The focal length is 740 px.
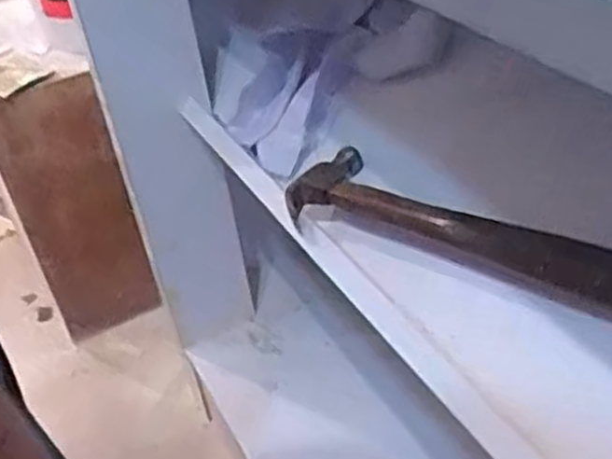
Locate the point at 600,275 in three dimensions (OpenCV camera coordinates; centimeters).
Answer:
(17.4, 2.7, 42.9)

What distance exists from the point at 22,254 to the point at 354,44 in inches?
40.02

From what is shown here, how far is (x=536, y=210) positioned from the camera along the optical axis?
1.604 ft

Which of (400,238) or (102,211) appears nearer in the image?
(400,238)

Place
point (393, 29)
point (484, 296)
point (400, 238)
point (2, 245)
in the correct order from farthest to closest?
1. point (2, 245)
2. point (393, 29)
3. point (400, 238)
4. point (484, 296)

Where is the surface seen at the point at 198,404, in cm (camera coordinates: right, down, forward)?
(-14.6, 23.7, 99.6)

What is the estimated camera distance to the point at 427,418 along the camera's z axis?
0.761m

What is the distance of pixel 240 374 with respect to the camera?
0.910 metres

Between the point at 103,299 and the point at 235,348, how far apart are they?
296mm

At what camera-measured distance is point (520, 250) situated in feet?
1.547

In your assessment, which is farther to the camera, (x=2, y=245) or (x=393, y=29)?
(x=2, y=245)

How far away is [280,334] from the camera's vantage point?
943 millimetres

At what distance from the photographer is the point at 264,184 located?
2.189 ft

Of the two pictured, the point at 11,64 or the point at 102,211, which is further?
the point at 102,211

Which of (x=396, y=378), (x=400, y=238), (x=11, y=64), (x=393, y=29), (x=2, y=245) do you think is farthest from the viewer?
(x=2, y=245)

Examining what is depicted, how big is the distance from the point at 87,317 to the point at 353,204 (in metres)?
0.705

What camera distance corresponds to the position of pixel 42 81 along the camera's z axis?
37.27 inches

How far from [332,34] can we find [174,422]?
1.909 feet

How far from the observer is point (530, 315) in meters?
0.467

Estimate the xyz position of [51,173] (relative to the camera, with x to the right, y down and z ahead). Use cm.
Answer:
(-37.1, -8.2, 110.1)

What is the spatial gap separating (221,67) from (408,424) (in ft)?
1.475

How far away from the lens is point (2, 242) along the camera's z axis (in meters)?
1.488

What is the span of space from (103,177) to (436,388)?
0.744 m
